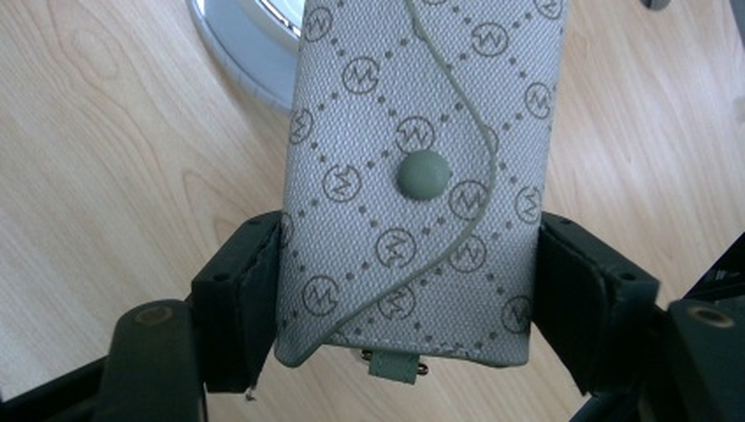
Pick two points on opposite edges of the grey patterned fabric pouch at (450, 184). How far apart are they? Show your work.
Physical span: about 5.5 cm
Edge pixels: (286, 171), (542, 192)
Span in pixels = sqrt((542 - 286)^2 + (192 - 171)^2) = 257 px
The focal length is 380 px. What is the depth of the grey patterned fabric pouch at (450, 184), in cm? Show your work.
Depth = focal length * physical span / span in pixels = 380 * 5.5 / 257 = 8.1 cm
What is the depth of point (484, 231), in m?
0.080
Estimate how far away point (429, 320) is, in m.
0.081
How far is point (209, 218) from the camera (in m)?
0.196
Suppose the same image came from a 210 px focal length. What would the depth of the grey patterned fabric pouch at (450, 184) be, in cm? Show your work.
Depth = focal length * physical span / span in pixels = 210 * 5.5 / 257 = 4.5 cm
